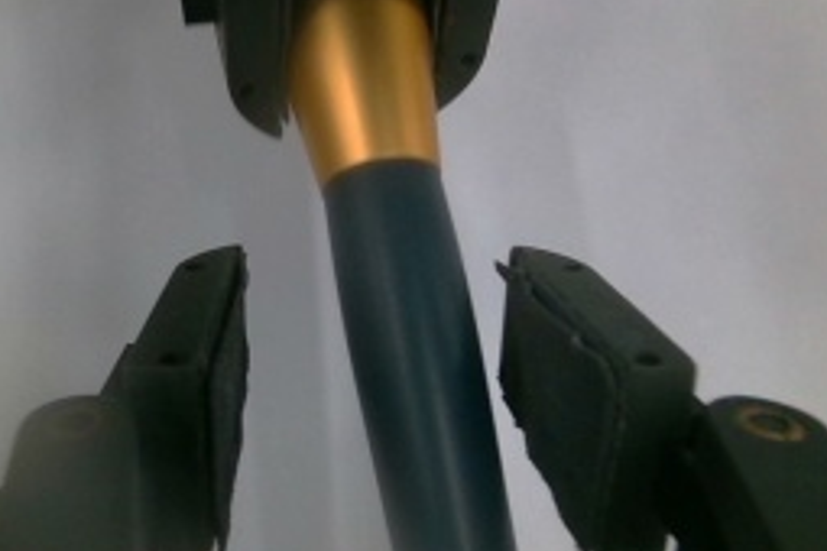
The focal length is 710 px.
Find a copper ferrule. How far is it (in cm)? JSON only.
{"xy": [364, 105], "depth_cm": 9.8}
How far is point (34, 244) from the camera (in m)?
0.173
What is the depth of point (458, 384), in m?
0.084
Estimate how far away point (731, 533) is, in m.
0.059
